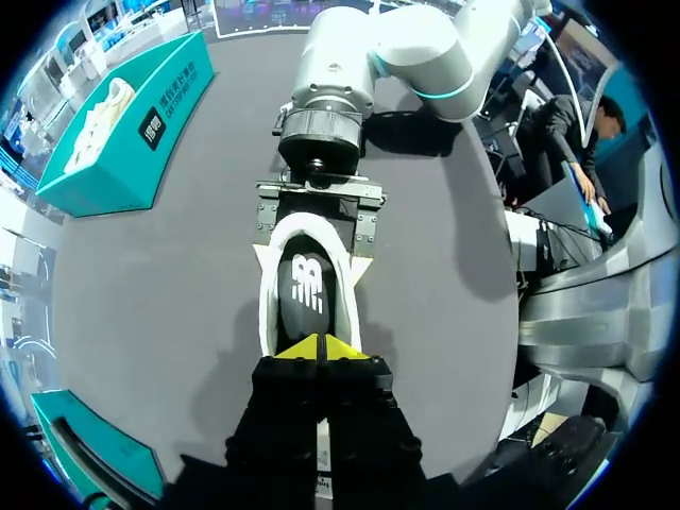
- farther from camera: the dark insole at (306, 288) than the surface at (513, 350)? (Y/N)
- N
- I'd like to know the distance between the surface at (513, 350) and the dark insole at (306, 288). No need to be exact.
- roughly 363 mm
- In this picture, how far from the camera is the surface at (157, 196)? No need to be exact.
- roughly 269 mm
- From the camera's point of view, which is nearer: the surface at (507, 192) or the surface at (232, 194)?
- the surface at (232, 194)
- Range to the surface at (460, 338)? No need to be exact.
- roughly 264 mm
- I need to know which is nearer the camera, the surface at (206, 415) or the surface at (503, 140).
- the surface at (206, 415)
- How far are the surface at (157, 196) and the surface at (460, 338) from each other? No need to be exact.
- roughly 503 mm
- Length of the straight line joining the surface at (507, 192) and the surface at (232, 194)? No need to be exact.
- roughly 1648 mm
